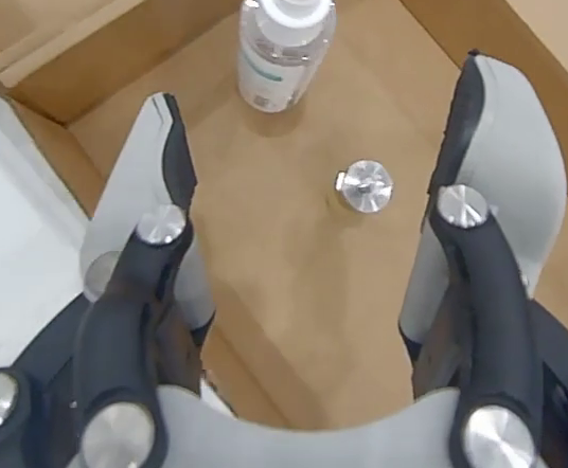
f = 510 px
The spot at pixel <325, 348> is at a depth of 28.7 cm.
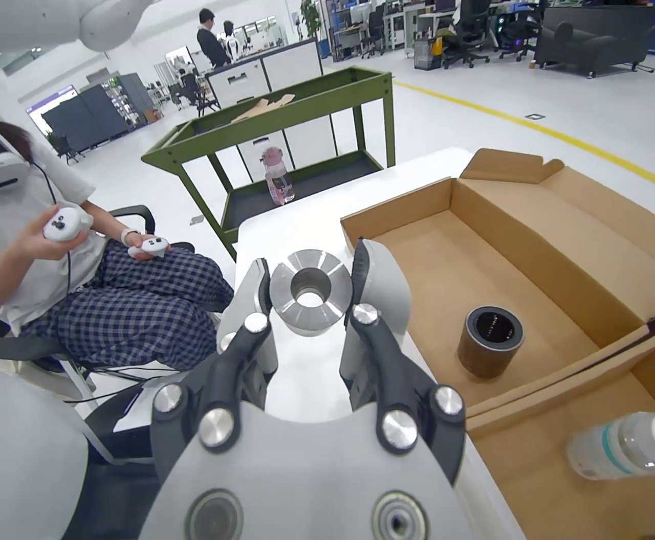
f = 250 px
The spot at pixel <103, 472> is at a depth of 49.1 cm.
